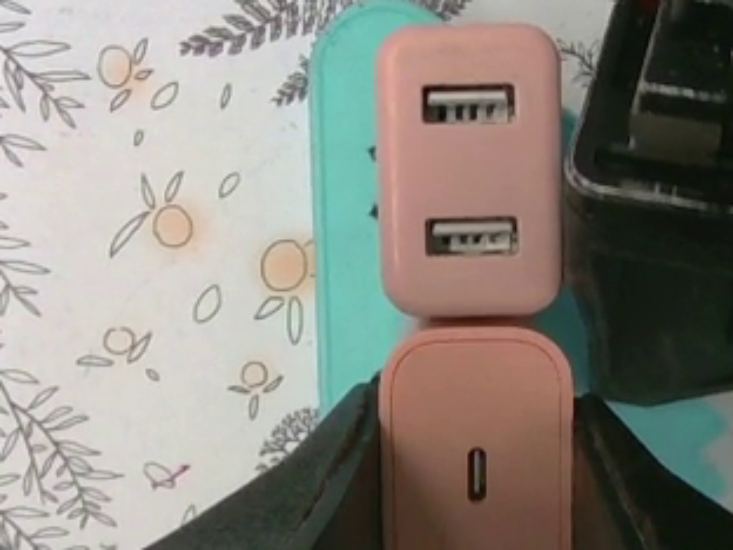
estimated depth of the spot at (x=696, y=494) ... 9.5cm
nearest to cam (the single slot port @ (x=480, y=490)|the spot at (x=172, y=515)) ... The single slot port @ (x=480, y=490)
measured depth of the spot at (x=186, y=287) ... 20.2cm
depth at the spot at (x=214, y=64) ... 19.8cm
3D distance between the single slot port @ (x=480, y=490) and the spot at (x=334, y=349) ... 4.6cm
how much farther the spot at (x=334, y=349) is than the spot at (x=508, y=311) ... 4.1cm
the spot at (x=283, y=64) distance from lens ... 19.9cm
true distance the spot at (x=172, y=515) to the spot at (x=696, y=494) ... 13.9cm
